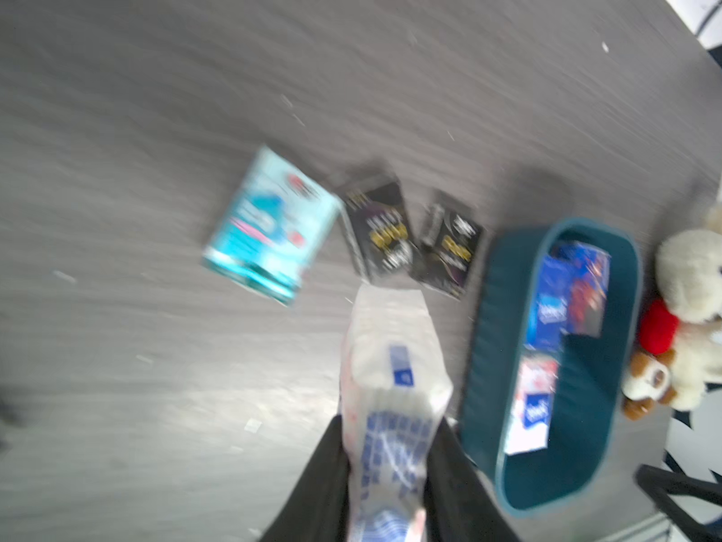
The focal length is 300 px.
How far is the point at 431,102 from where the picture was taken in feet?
0.80

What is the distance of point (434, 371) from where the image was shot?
0.237 feet

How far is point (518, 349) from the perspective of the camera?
0.751 feet

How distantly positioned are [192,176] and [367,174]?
117 mm

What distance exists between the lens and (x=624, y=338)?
11.44 inches

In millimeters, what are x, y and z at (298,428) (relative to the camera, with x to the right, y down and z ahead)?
(-46, 112, 237)

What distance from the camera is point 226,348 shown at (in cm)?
21.0

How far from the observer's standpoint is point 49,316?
17.3 cm

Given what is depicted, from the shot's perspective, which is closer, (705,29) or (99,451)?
(99,451)

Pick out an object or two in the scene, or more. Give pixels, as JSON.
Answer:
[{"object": "pink-white packet", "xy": [391, 357]}]

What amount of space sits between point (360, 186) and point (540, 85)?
0.733ft

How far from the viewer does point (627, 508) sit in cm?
47.6

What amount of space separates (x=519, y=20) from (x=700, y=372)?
1.675 ft

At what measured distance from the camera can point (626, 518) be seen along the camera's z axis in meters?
0.48

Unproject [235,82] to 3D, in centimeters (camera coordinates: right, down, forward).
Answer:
(-7.7, -11.0, 19.0)

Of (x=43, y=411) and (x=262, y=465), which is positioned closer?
(x=43, y=411)

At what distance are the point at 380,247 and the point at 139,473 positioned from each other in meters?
0.20

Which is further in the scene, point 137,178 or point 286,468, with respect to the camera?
point 286,468
